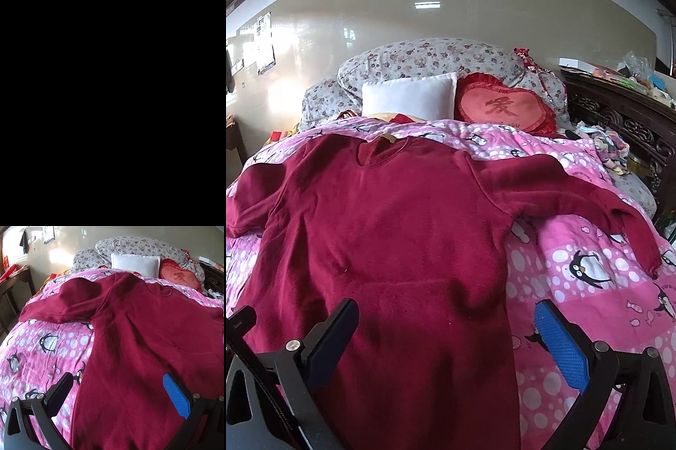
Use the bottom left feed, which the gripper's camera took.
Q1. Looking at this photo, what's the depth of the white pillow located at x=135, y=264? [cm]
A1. Approx. 64.7 cm.

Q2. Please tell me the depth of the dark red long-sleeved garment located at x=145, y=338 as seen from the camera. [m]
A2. Approx. 0.215 m.

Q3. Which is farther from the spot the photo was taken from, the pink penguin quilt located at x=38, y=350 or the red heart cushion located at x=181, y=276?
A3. The red heart cushion.

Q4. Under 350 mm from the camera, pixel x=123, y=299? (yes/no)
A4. Yes.

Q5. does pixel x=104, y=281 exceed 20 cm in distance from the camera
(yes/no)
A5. Yes.

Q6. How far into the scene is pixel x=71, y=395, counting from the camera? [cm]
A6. Approx. 15.2 cm.

